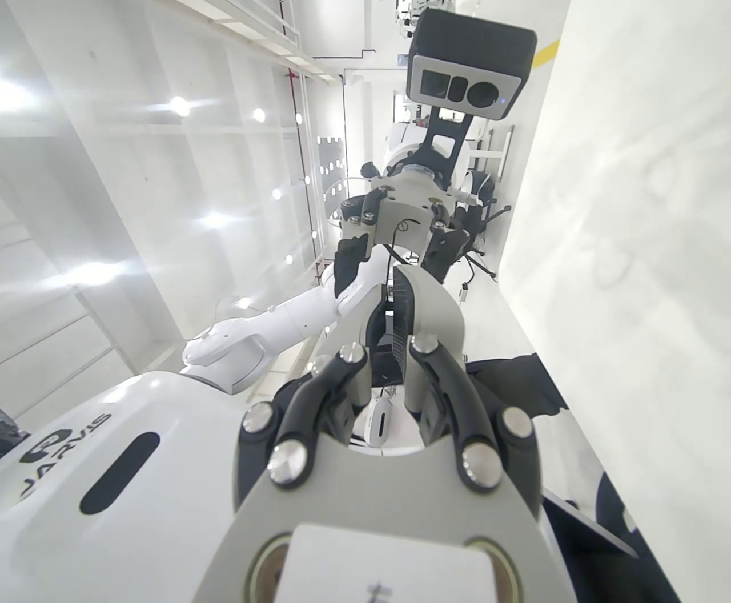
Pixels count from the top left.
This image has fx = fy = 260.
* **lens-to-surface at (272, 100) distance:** 4959 mm.
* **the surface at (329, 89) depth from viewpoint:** 5522 mm.
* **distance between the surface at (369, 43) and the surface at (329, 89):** 1163 mm.
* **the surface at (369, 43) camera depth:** 5115 mm.
